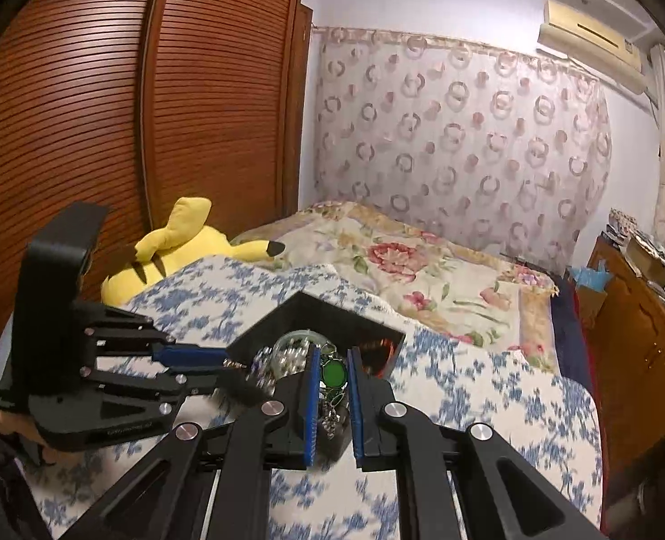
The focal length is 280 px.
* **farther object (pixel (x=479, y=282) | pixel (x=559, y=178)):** pixel (x=559, y=178)
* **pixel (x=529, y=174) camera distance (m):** 1.5
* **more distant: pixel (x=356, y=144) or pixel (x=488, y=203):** pixel (x=356, y=144)
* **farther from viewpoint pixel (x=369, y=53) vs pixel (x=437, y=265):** pixel (x=369, y=53)
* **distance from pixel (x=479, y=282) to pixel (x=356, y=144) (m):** 1.5
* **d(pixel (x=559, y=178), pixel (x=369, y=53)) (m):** 1.6
